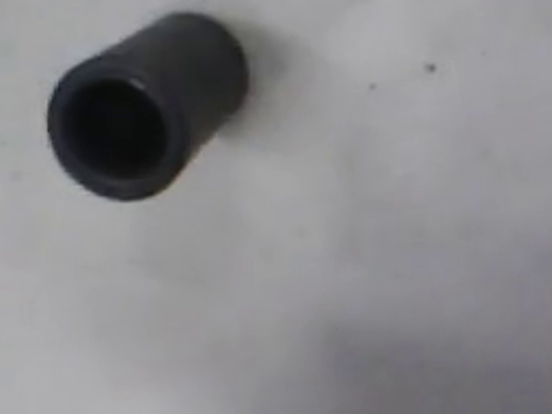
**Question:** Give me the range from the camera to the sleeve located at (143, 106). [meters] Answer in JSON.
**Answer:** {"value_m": 0.133}

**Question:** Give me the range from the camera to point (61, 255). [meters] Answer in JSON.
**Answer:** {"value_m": 0.166}

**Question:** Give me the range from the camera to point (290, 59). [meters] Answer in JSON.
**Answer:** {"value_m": 0.148}

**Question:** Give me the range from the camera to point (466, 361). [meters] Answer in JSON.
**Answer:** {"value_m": 0.157}

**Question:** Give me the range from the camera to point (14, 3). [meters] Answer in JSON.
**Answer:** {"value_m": 0.154}

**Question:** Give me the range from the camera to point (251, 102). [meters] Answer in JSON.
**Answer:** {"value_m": 0.151}

